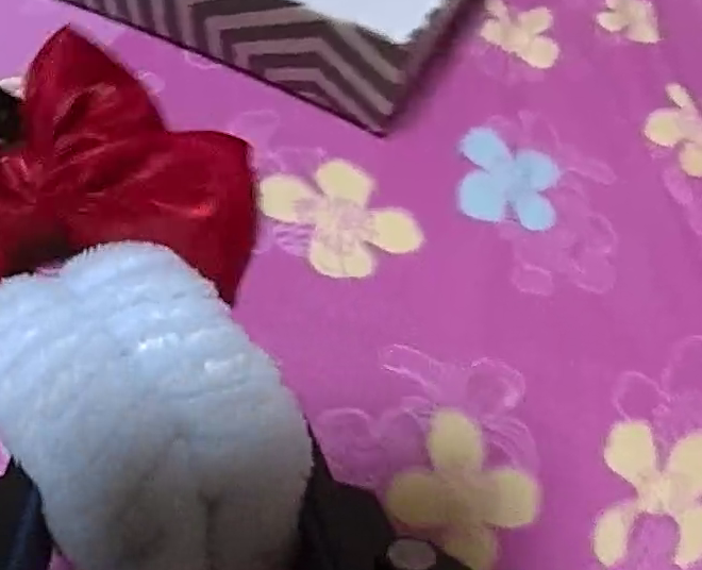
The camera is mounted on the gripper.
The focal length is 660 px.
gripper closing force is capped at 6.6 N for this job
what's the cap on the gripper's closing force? 6.6 N
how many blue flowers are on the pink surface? just one
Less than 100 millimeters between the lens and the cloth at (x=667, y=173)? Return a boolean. false
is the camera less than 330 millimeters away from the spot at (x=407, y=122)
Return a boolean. true
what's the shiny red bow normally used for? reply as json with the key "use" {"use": "decoration"}
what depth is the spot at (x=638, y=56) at approximately 240 millimeters
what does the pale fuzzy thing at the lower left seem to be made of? soft, fluffy fabric
